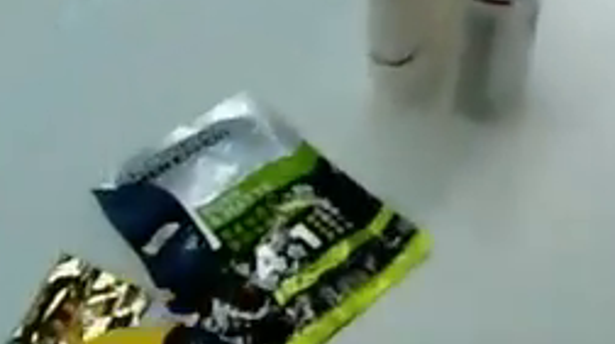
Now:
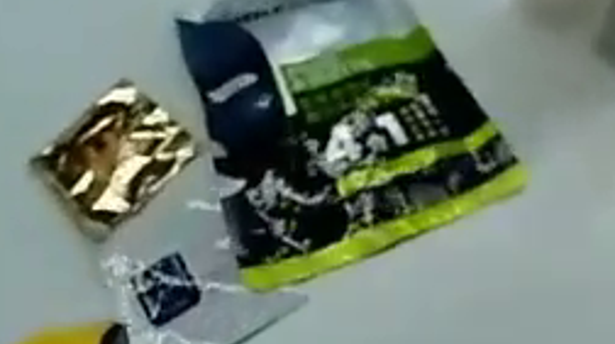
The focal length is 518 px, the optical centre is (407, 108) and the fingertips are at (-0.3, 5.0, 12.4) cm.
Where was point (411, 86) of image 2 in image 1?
[309, 195]
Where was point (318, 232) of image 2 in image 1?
[272, 338]
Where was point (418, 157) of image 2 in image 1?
[335, 253]
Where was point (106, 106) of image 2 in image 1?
[56, 281]
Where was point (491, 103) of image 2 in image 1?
[381, 189]
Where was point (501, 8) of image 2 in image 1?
[367, 101]
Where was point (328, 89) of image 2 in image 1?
[242, 219]
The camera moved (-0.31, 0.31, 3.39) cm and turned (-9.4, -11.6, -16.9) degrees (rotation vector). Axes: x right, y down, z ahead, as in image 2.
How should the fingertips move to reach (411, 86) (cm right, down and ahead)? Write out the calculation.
In image 1: (309, 195)
Lens distortion: small
With the camera's turn undone = (309, 195) rotated by (9.4, 11.6, 16.9) degrees = (406, 93)
Disparity in y = 93 - 86 = 7 px, too small to triangulate
Depth ~ 23.1 cm
Right of the camera = (x - centre x) * depth / focal length = (411 - 407) * 23.1 / 518 = 0.2 cm
Down from the camera = (y - centre y) * depth / focal length = (86 - 108) * 23.1 / 518 = -1.0 cm
From the fingertips = (right, down, depth) - fingertips = (0.2, -1.0, 23.1) - (-0.3, 5.0, 12.4) = (0.5, -6.0, 10.7) cm
Between the fingers? no
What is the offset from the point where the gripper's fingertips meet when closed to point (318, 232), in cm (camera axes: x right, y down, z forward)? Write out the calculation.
In image 1: (272, 338)
Lens distortion: too large to triangulate
Depth ~ 18.4 cm
Right of the camera ~ -3.2 cm
Down from the camera ~ 4.6 cm
From the fingertips = (right, down, depth) - fingertips = (-3.2, 4.6, 18.4) - (-0.3, 5.0, 12.4) = (-2.9, -0.4, 6.0) cm
Between the fingers? no
